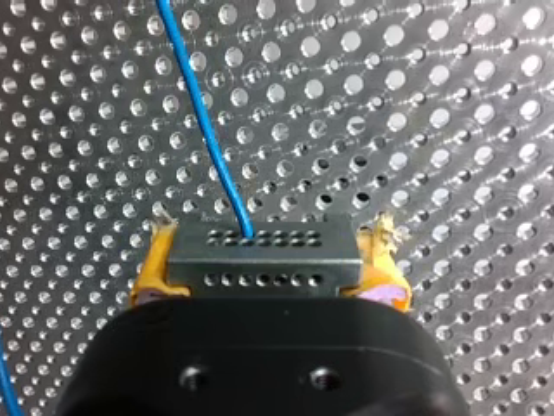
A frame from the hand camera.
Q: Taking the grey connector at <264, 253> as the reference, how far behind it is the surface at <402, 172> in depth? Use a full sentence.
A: The depth gap between the grey connector at <264, 253> and the farther surface at <402, 172> is 15.6 cm.
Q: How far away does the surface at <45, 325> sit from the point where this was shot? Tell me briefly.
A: The depth of the surface at <45, 325> is 36.6 cm.
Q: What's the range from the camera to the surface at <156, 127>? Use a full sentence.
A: From where the picture was taken, the surface at <156, 127> is about 29.5 cm away.
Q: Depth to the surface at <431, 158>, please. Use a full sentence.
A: In camera coordinates, the surface at <431, 158> has a depth of 26.5 cm.
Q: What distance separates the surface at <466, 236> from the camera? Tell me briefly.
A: The surface at <466, 236> is at a depth of 27.5 cm.
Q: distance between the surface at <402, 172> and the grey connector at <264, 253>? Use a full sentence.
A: In the real scene, the surface at <402, 172> and the grey connector at <264, 253> are separated by 17.2 cm, point to point.
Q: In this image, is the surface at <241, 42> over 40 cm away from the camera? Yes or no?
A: No
